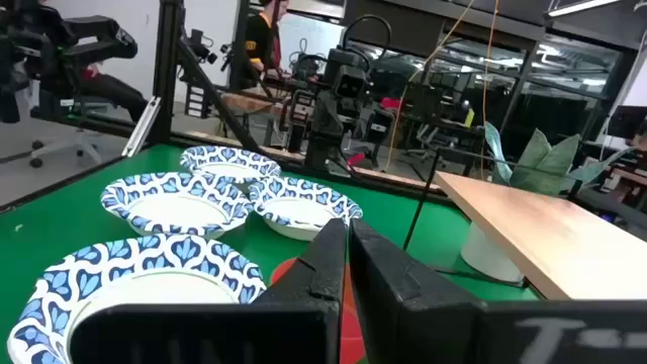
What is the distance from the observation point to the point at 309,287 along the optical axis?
64 mm

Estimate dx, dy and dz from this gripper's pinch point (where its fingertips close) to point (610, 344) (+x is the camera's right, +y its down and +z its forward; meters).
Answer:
(0.022, 0.000, -0.072)

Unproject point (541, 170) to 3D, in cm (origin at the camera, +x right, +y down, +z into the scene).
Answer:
(30.4, -1.7, 45.7)

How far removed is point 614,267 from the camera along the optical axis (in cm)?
25.5

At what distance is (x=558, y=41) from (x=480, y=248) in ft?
13.383

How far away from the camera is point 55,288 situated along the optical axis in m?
0.260

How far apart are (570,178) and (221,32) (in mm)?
3021

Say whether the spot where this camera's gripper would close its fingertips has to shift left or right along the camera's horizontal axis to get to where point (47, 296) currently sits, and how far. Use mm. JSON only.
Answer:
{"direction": "left", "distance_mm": 221}

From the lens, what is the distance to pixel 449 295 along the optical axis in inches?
2.41

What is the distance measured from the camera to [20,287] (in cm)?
30.5

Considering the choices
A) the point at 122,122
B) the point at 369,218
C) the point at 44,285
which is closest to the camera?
the point at 44,285

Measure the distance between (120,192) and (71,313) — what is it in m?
0.210

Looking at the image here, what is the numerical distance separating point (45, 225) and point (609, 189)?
4144 mm

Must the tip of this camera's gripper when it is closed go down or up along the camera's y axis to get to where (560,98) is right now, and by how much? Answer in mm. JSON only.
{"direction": "up", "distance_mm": 949}

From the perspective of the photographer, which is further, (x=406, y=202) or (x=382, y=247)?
(x=406, y=202)

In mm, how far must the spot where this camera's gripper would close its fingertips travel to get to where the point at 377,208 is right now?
630

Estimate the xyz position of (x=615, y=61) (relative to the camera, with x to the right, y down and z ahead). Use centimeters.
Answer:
(311.4, -129.5, 349.0)

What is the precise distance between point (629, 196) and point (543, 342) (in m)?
4.023

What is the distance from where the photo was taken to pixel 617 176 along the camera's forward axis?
3.104m

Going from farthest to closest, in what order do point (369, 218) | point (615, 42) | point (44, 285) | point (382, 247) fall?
point (615, 42), point (369, 218), point (44, 285), point (382, 247)

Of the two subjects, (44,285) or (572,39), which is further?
(572,39)

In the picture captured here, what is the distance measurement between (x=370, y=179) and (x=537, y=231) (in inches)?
24.89

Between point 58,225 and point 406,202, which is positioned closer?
point 58,225

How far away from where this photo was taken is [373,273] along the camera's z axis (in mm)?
78

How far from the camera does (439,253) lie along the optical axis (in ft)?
1.939

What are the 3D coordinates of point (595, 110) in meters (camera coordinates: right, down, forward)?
(2.974, -0.784, 3.564)

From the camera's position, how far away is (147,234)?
37.6 centimetres
